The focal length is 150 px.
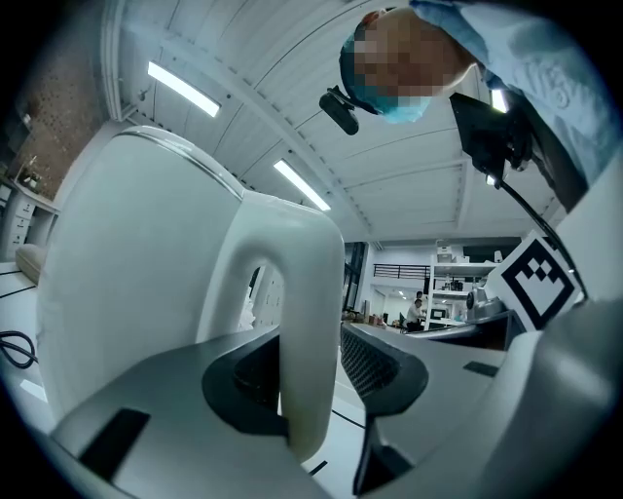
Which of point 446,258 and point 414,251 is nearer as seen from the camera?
point 446,258

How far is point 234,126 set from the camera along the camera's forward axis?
163.2cm

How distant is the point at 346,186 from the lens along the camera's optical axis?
94.58 inches

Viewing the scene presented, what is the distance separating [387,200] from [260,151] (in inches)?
92.29

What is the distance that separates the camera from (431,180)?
5.531ft

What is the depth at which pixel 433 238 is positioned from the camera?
2.58 metres

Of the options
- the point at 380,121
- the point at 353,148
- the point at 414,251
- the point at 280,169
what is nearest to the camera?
the point at 380,121

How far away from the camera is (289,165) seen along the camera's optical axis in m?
1.82

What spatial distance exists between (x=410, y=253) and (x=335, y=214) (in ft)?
16.12

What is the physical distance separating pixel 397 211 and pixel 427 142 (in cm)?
147.8

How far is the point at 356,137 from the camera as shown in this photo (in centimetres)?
152.5

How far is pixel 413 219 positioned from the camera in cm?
264.2

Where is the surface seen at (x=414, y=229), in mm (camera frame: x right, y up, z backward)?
(2128, 466, -2742)

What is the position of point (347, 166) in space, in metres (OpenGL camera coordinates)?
(0.501, 1.283, -1.997)

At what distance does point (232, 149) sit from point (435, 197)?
3553 millimetres

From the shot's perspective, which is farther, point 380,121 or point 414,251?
point 414,251

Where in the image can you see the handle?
(310, 331)

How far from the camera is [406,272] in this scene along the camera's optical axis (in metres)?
5.96
